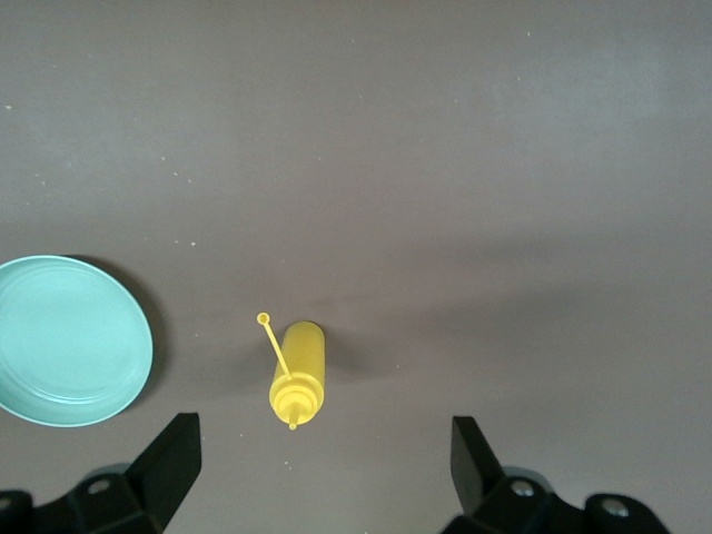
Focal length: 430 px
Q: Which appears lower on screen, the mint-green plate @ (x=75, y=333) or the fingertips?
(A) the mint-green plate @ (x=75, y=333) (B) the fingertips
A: (B) the fingertips
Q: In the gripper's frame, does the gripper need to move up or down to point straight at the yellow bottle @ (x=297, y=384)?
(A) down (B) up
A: (A) down
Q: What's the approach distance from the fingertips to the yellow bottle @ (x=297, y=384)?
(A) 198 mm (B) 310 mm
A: (A) 198 mm
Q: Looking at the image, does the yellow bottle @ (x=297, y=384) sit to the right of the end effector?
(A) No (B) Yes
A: (A) No
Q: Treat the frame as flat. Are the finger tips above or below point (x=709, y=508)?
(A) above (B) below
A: (A) above
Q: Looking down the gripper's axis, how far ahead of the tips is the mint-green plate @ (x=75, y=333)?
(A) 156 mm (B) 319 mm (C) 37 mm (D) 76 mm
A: (B) 319 mm
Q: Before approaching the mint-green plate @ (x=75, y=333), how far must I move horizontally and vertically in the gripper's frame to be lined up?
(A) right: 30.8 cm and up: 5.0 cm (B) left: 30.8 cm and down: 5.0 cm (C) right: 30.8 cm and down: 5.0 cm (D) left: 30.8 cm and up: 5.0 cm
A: (B) left: 30.8 cm and down: 5.0 cm
